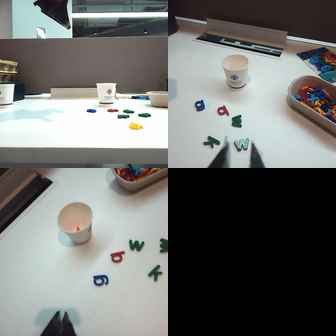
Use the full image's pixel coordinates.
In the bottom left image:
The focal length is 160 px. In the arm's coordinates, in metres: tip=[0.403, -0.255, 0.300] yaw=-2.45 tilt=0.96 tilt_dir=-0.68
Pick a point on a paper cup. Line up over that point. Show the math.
Paper cup: pixel (74, 222)
Spot straight below the gripper: (105, 325)
Gap right in the picture ≈ -0.056 m
Gap up in the picture ≈ 0.219 m
Picture right, in the arm's axes = (cos(yaw), sin(yaw)) = (cos(-2.45), sin(-2.45)) = (-0.770, -0.638)
Picture up, in the arm's axes = (-sin(yaw), cos(yaw)) = (0.638, -0.770)
Move = gap right × picture right + gap up × picture up = -0.056 × (-0.770, -0.638) + 0.219 × (0.638, -0.770) = (0.183, -0.133) m
Goal = tip + move = (0.403, -0.255) + (0.183, -0.133) = (0.586, -0.388) m
Distance to move = √(0.183² + (-0.133)²) = 0.226 m
Lined up already (within 0.02 m)? 0.226 ≥ 0.02, so no
